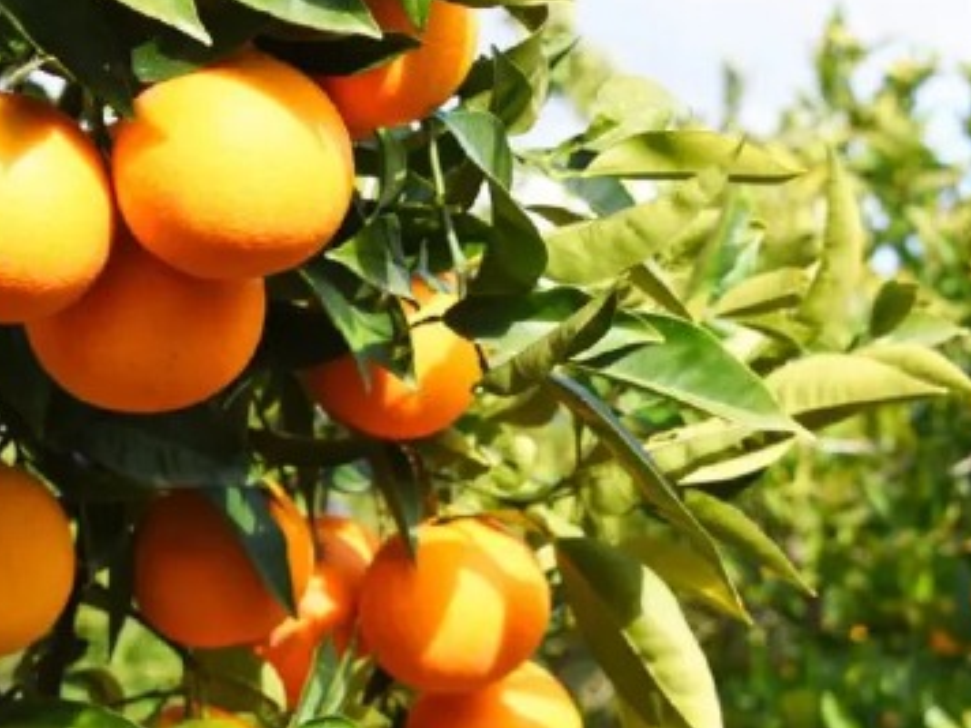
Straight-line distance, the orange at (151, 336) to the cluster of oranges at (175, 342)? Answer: 0.8 centimetres
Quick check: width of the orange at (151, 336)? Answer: 7.2 centimetres
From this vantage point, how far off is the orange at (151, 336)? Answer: 99.9 centimetres
